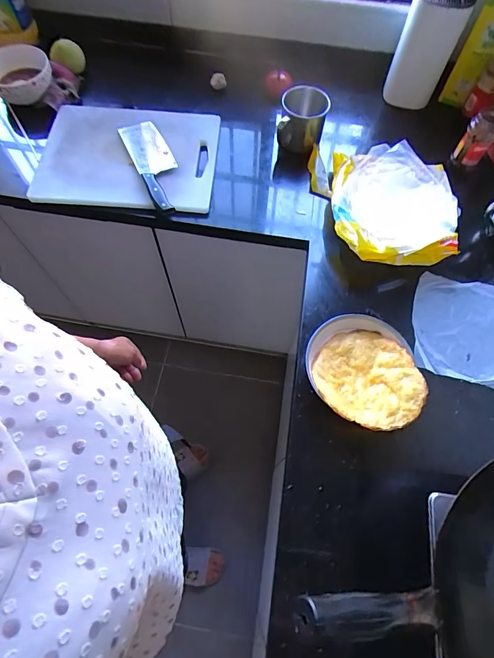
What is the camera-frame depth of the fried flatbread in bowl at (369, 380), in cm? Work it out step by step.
Edges: (312, 379), (425, 379)
True span across the line of sight ~ 19.0 cm
Apparent span = 425 - 312 = 113 px
Focal length ~ 380 px
Distance from the camera = focal length * true span / apparent span = 380 * 19.0 / 113 = 63.9 cm
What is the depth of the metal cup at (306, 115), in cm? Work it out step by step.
Edges: (303, 84), (303, 154)
True span across the line of sight ~ 15.9 cm
Apparent span = 154 - 84 = 70 px
Distance from the camera = focal length * true span / apparent span = 380 * 15.9 / 70 = 86.3 cm
